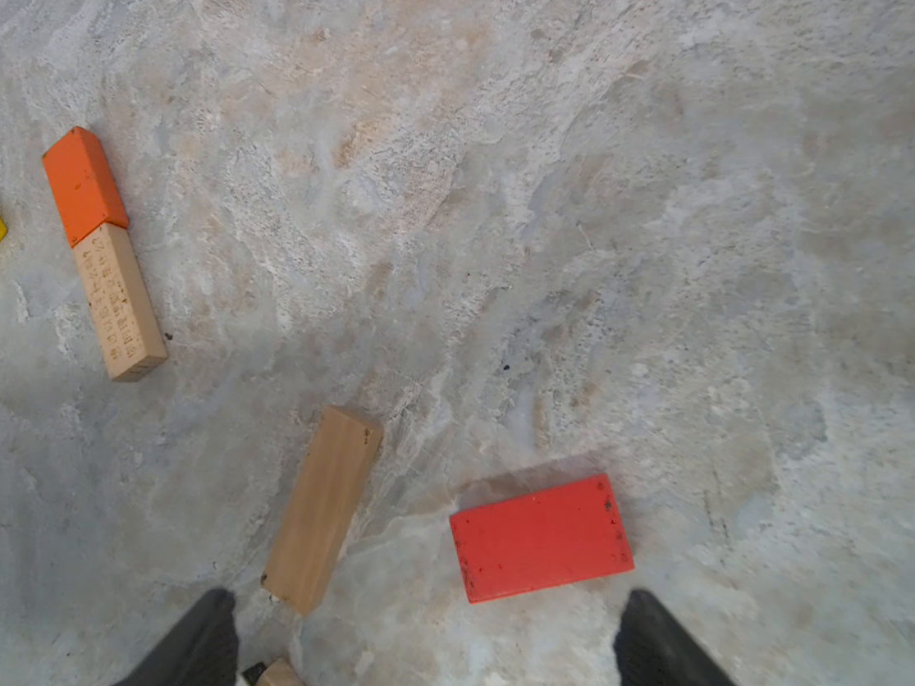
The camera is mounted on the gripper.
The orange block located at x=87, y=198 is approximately 3.4 centimetres in width.
